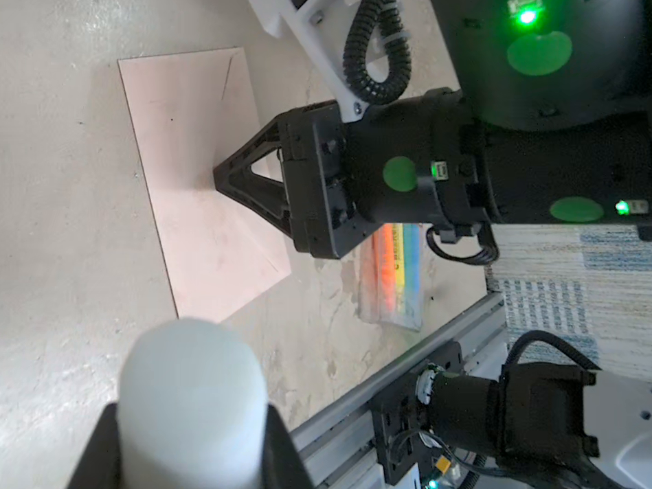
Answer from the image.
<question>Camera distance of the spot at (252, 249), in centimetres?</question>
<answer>32.4cm</answer>
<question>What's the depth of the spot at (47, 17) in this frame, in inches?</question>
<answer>7.6in</answer>
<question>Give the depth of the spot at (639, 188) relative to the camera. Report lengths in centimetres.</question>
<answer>19.0cm</answer>
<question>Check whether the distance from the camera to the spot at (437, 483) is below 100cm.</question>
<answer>yes</answer>
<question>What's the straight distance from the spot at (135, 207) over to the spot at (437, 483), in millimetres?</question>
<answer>441mm</answer>
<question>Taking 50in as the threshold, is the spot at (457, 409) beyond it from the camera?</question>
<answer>no</answer>
